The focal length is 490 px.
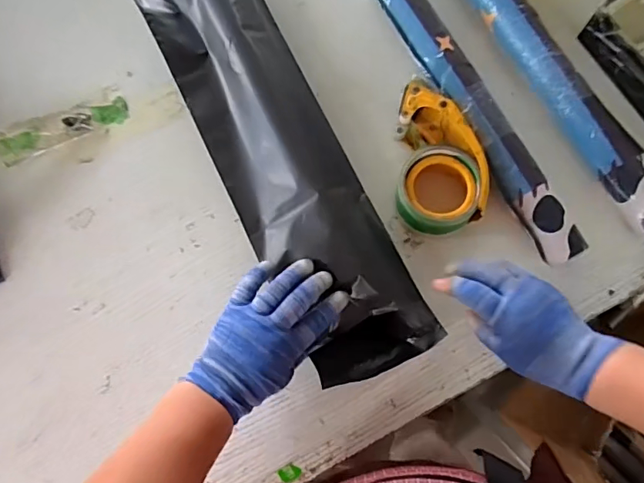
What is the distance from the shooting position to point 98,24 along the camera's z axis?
589mm

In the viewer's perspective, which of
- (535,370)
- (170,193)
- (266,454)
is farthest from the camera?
(170,193)

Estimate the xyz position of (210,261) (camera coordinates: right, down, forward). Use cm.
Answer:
(-12.2, 2.4, 54.7)

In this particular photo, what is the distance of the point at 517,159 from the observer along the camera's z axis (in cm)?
51.6

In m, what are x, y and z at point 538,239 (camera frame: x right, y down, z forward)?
(0.224, -0.001, 0.508)

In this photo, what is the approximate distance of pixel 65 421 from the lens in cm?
51.7

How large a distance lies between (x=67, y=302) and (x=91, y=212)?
0.102 m

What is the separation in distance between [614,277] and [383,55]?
0.354 meters

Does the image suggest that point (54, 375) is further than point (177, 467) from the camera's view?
Yes

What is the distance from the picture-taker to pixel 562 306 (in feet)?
1.425

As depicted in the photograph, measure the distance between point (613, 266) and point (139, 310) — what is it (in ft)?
1.690

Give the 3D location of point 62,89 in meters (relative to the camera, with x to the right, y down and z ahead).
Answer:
(-0.286, -0.164, 0.576)

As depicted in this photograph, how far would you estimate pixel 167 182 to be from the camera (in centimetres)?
55.5

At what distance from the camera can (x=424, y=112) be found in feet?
1.850

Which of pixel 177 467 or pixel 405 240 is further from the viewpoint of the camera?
pixel 405 240

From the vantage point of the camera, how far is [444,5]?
0.583 metres

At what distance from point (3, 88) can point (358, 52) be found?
0.394 metres

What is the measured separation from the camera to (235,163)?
0.537m

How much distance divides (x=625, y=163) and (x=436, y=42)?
230 mm

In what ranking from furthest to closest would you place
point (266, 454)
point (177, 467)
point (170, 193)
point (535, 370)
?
point (170, 193) → point (266, 454) → point (535, 370) → point (177, 467)

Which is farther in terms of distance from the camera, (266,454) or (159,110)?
(159,110)

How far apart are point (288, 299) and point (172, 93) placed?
0.921ft

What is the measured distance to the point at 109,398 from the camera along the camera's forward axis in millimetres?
517
